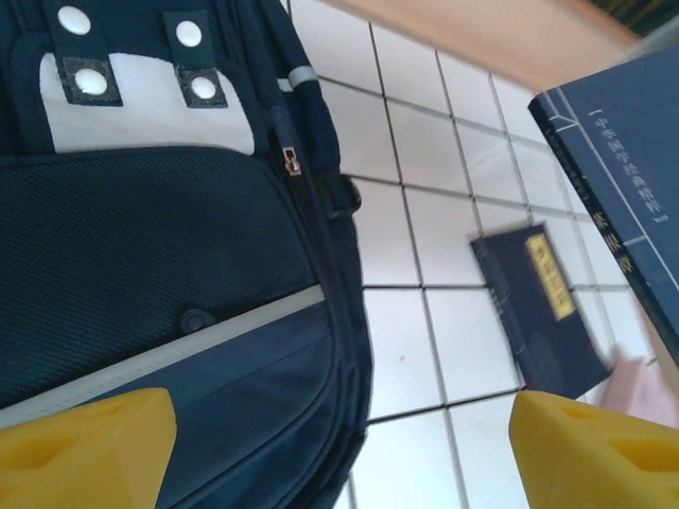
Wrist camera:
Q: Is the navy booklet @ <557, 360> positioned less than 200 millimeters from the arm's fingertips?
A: No.
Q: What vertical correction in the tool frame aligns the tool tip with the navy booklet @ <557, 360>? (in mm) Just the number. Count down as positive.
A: 211
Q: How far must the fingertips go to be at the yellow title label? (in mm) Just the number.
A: 443
